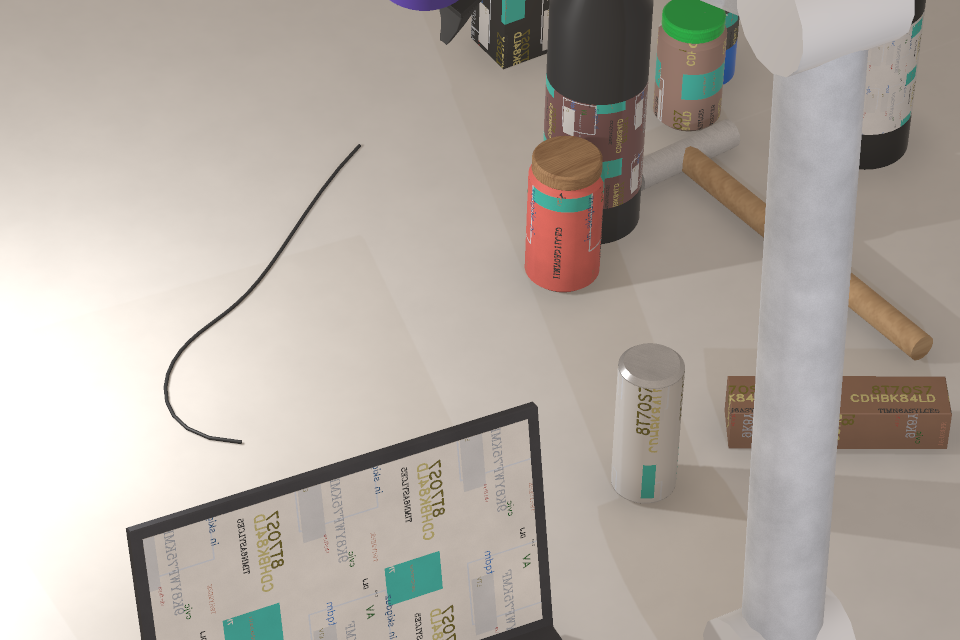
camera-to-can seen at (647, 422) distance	10 feet
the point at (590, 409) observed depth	10 feet
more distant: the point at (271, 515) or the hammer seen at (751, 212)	the hammer seen at (751, 212)
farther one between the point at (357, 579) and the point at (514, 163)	the point at (514, 163)
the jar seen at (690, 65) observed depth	11 feet
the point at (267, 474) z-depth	10 feet
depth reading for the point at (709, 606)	10 feet
